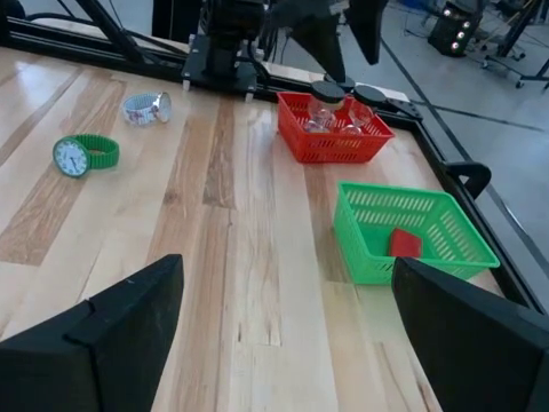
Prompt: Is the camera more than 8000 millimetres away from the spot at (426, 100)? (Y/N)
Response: N.

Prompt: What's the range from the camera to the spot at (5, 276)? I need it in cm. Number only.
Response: 30.0

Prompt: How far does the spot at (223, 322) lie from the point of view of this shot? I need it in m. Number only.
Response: 0.325

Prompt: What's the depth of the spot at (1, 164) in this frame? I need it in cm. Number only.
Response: 39.1

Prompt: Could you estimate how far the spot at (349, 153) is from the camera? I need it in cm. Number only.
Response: 55.3

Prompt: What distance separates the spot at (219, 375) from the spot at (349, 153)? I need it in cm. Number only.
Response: 37.0

